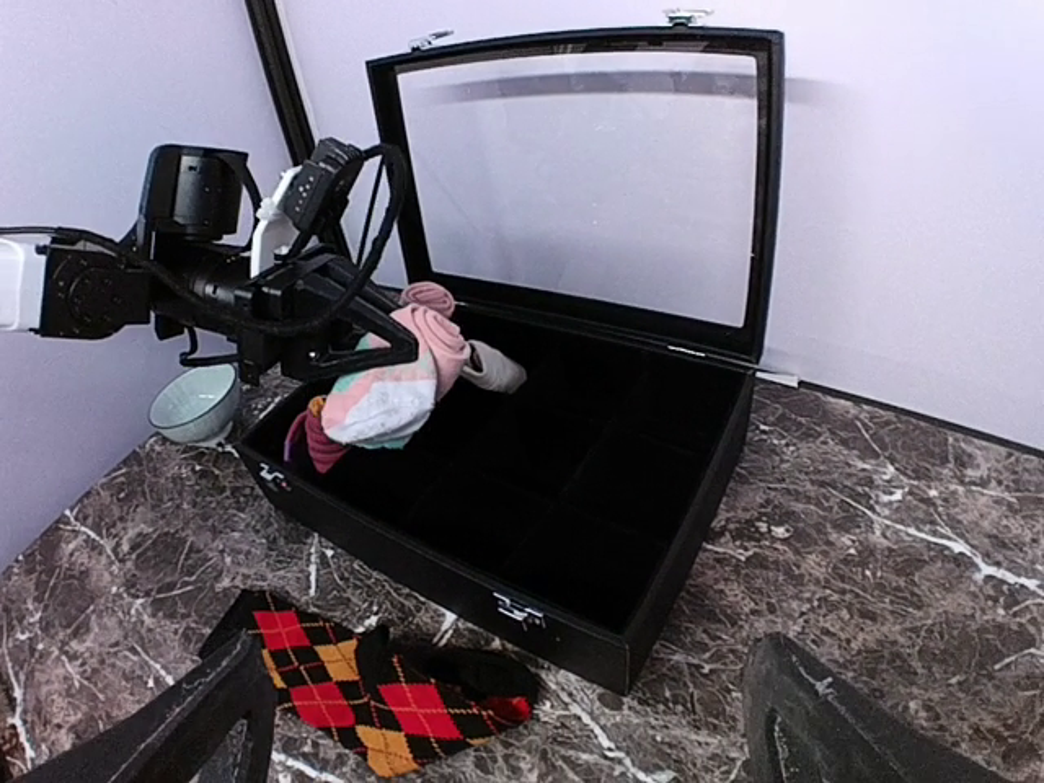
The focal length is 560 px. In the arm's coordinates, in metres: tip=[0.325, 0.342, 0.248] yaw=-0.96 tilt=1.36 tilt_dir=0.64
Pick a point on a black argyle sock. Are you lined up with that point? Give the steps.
Black argyle sock: pixel (367, 677)
Where the gripper would land, going straight down: below the picture
Error right in the picture ~ -0.117 m
Error up in the picture ~ 0.091 m
Picture right, in the arm's axes = (cos(yaw), sin(yaw)) = (cos(-0.96), sin(-0.96)) = (0.574, -0.819)
Picture up, in the arm's axes = (-sin(yaw), cos(yaw)) = (0.819, 0.574)
Move = error right * picture right + error up * picture up = -0.117 * (0.574, -0.819) + 0.091 * (0.819, 0.574) = (0.007, 0.148) m
Target = tip + move = (0.325, 0.342) + (0.007, 0.148) = (0.332, 0.490) m
Length of the move = sqrt(0.007**2 + 0.148**2) = 0.148 m
Lined up (within 0.02 m)? 0.148 >= 0.02, so no
